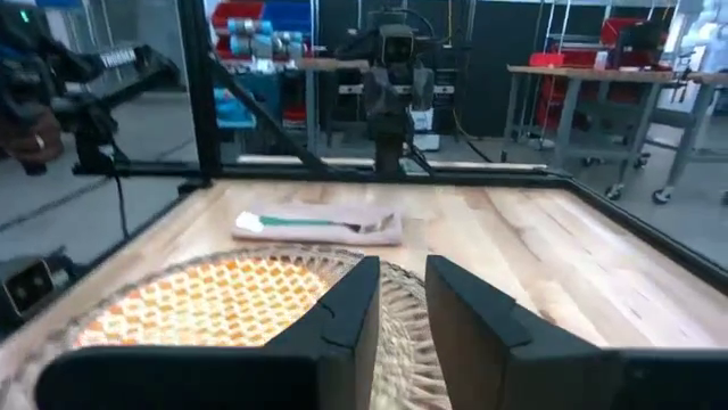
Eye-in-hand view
(1) What's the camera depth reading for the surface at column 236, row 29 (cm)?
Solution: 272.0 cm
(2) From this vantage point, how far off is the surface at column 121, row 342 (cm)?
Solution: 29.5 cm
(3) I'm wondering how far the surface at column 363, row 387 is from the surface at column 633, row 161. Give it in cm.
Solution: 390.9 cm
(4) How far does the surface at column 521, row 140 sit from the surface at column 257, row 111 (cm)?
Solution: 412.5 cm
(5) Between the surface at column 121, row 342 and the surface at column 236, row 29, how far is it (cm)?
Solution: 291.8 cm
(6) Checking: how far is the surface at column 257, row 111 from my camera right now (cm)?
Solution: 70.5 cm
